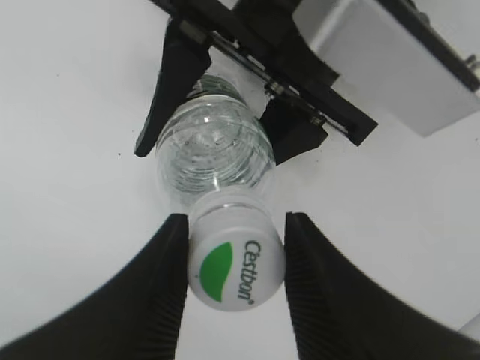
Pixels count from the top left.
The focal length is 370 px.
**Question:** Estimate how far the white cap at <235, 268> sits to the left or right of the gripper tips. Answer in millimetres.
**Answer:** It comes to 1 millimeter left.

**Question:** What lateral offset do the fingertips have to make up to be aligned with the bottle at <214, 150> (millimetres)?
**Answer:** Maybe 10 millimeters left.

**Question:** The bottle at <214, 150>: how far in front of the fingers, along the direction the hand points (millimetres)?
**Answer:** 64 millimeters along the approach axis.

